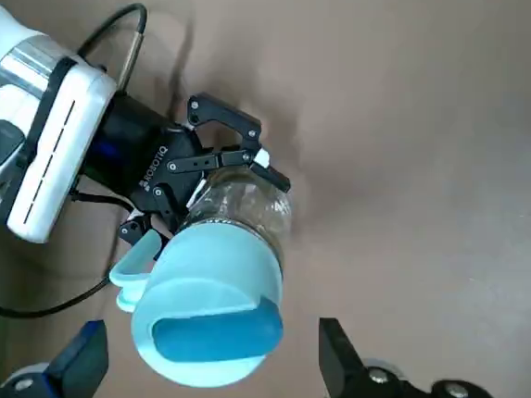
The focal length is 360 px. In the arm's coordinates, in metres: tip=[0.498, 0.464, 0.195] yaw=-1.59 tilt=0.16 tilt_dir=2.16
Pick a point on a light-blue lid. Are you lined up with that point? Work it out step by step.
Light-blue lid: at (208, 311)
Spot straight below the gripper: (215, 322)
Offset right in the picture ≈ 0.000 m
Offset up in the picture ≈ 0.013 m
Picture right, in the arm's axes = (cos(yaw), sin(yaw)) = (cos(-1.59), sin(-1.59)) = (-0.019, -1.000)
Picture up, in the arm's axes = (-sin(yaw), cos(yaw)) = (1.000, -0.019)
Move = offset right × picture right + offset up × picture up = 0.000 × (-0.019, -1.000) + 0.013 × (1.000, -0.019) = (0.013, 0.000) m
New position = tip + move = (0.498, 0.464) + (0.013, 0.000) = (0.511, 0.464) m
Length of the move = √(0.013² + 0.000²) = 0.013 m
Lined up (within 0.02 m)? 0.013 < 0.02, so yes
